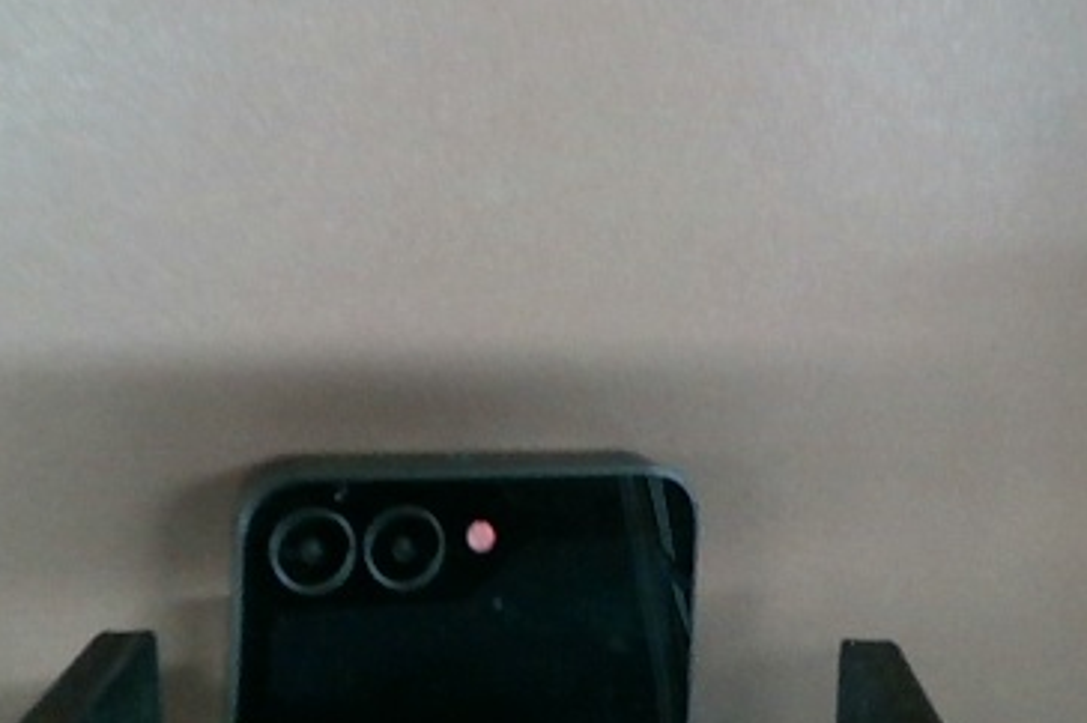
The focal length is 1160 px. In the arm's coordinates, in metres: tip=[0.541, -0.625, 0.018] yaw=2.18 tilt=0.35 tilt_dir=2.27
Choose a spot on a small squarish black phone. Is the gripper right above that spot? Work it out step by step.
Small squarish black phone: pixel (458, 691)
Going straight down, the gripper lands at: (501, 665)
Gap right in the picture ~ -0.007 m
Gap up in the picture ~ -0.003 m
Picture right, in the arm's axes = (cos(yaw), sin(yaw)) = (cos(2.18), sin(2.18)) = (-0.572, 0.820)
Picture up, in the arm's axes = (-sin(yaw), cos(yaw)) = (-0.820, -0.572)
Move = gap right * picture right + gap up * picture up = -0.007 * (-0.572, 0.820) + (-0.003) * (-0.820, -0.572) = (0.006, -0.004) m
New position = tip + move = (0.541, -0.625) + (0.006, -0.004) = (0.547, -0.629) m
Distance to move = sqrt(0.006**2 + (-0.004)**2) = 0.007 m
Lined up (within 0.02 m)? 0.007 < 0.02, so yes
